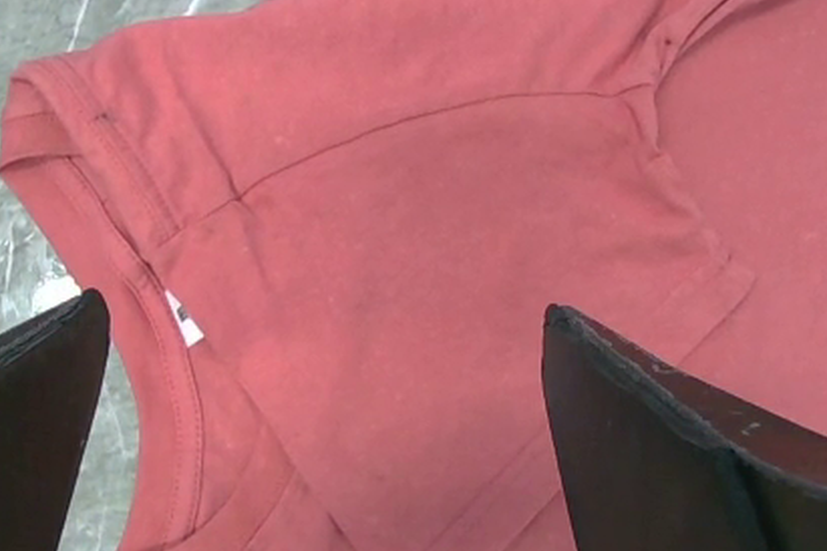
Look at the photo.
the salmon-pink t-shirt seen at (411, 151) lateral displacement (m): right: 0.03
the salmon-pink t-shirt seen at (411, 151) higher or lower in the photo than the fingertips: higher
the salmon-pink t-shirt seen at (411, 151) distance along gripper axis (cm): 15
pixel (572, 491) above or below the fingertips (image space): below
